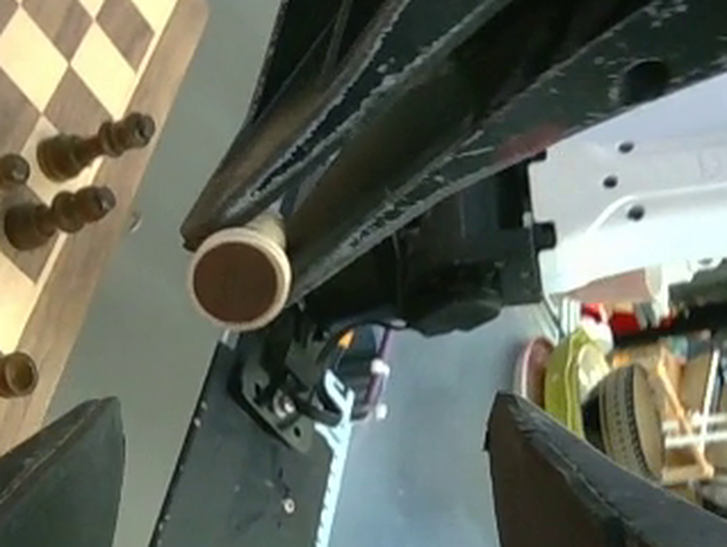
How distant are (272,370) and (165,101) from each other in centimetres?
15.1

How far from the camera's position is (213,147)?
48.1cm

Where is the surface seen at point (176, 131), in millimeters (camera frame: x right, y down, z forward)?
(-96, -73, 454)

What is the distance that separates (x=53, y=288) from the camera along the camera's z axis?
0.321 meters

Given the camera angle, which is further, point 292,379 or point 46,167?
point 292,379

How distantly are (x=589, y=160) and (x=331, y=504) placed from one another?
0.773ft

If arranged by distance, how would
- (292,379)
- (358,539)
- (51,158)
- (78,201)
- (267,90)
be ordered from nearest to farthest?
(267,90)
(78,201)
(51,158)
(292,379)
(358,539)

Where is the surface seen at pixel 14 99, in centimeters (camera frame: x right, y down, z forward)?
(-12.9, -6.4, 32.2)

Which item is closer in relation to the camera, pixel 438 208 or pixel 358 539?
pixel 438 208

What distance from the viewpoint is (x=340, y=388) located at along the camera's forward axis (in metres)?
0.548

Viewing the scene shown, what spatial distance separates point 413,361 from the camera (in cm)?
65.5

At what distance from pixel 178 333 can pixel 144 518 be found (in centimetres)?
9.0

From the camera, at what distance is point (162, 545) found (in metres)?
0.378

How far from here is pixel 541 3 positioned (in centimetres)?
16.0

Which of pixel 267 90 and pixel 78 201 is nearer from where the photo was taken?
pixel 267 90

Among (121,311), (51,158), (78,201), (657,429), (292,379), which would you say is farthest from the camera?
(657,429)

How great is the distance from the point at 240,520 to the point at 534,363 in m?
0.487

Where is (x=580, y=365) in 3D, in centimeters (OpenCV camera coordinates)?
(20.4, 8.8, 86.2)

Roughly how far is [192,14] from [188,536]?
0.830 ft

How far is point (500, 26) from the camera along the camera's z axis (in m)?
0.164

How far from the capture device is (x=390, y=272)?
0.470 metres

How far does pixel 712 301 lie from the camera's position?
13.340 feet

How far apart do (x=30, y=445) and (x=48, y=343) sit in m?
0.209
